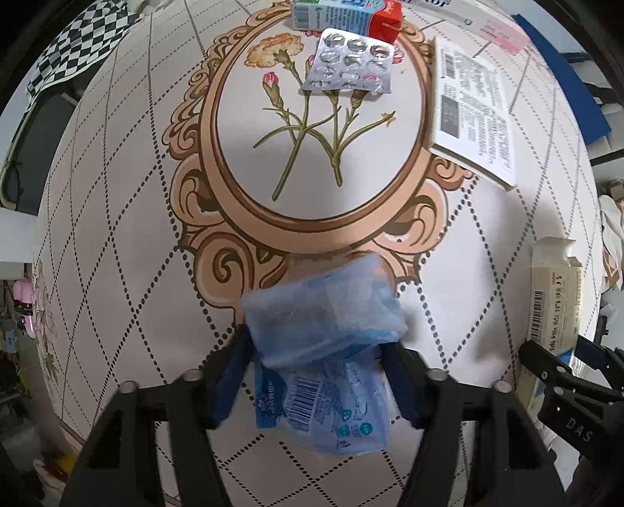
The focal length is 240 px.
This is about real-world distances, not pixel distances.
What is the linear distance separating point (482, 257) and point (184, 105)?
266 millimetres

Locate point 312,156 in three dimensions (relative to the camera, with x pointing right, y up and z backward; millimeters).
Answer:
(-1, 71, -144)

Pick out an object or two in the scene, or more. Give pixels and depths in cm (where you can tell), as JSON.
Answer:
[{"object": "carton", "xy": [346, 15]}, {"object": "floral tablecloth", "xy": [129, 242], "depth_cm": 14.4}]

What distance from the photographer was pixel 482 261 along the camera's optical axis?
141 millimetres

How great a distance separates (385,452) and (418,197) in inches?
7.51

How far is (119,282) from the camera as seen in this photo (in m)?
0.143

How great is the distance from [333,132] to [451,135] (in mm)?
88

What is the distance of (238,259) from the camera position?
143 millimetres

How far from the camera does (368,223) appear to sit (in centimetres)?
14.3

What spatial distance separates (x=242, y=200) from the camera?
0.144 m

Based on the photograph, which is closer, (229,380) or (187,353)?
(229,380)

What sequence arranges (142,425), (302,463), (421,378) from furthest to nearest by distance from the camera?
(302,463), (421,378), (142,425)

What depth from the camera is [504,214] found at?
141mm

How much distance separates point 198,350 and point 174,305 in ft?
0.113

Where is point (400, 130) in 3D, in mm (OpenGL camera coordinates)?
(62, 97, -144)

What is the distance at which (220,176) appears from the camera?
0.145 meters

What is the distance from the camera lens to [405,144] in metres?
0.144
